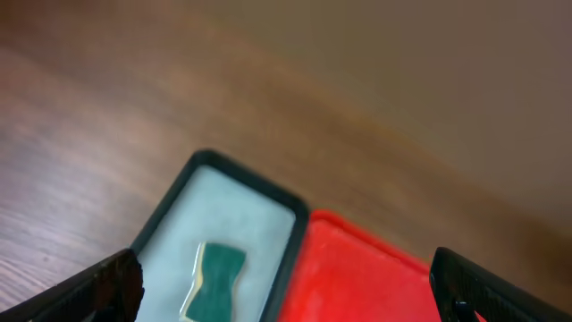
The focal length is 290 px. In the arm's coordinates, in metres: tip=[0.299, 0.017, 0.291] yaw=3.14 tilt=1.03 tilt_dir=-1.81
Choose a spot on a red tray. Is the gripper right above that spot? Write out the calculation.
Red tray: pixel (360, 283)
Spot straight below the gripper: (189, 310)
Gap right in the image ≈ 0.243 m
Gap up in the image ≈ 0.043 m
Image right, in the arm's axes = (cos(yaw), sin(yaw)) = (cos(3.14), sin(3.14)) = (-1.000, 0.002)
Image up, in the arm's axes = (-sin(yaw), cos(yaw)) = (-0.002, -1.000)
Move = gap right × image right + gap up × image up = 0.243 × (-1.000, 0.002) + 0.043 × (-0.002, -1.000) = (-0.243, -0.043) m
Target = tip + move = (0.299, 0.017) + (-0.243, -0.043) = (0.056, -0.026) m
Distance to move = √((-0.243)² + (-0.043)²) = 0.247 m
Lined up (within 0.02 m)? 0.247 ≥ 0.02, so no
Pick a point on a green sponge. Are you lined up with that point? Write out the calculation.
Green sponge: pixel (207, 308)
Spot straight below the gripper: (189, 310)
Gap right in the image ≈ 0.019 m
Gap up in the image ≈ 0.002 m
Image right, in the arm's axes = (cos(yaw), sin(yaw)) = (cos(3.14), sin(3.14)) = (-1.000, 0.002)
Image up, in the arm's axes = (-sin(yaw), cos(yaw)) = (-0.002, -1.000)
Move = gap right × image right + gap up × image up = 0.019 × (-1.000, 0.002) + 0.002 × (-0.002, -1.000) = (-0.019, -0.002) m
Target = tip + move = (0.299, 0.017) + (-0.019, -0.002) = (0.280, 0.015) m
Distance to move = √((-0.019)² + (-0.002)²) = 0.019 m
Lined up (within 0.02 m)? 0.019 < 0.02, so yes
